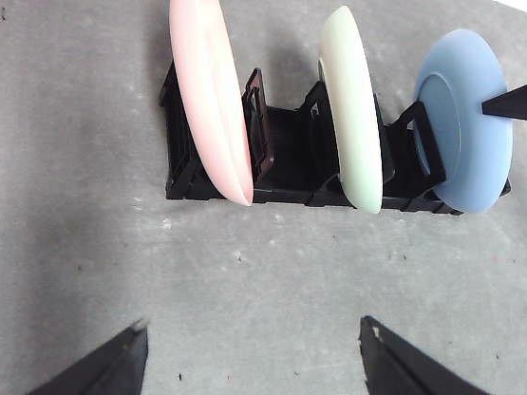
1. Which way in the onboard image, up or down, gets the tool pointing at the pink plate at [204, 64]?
up
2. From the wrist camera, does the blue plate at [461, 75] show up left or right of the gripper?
right
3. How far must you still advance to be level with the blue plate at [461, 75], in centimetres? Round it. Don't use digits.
thirty-three centimetres
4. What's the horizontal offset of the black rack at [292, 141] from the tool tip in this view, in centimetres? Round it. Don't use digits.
right by four centimetres
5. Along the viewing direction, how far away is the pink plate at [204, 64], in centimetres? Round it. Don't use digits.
twenty-eight centimetres
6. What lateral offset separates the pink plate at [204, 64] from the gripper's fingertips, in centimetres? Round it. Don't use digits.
left by three centimetres
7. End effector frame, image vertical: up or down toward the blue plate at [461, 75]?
up
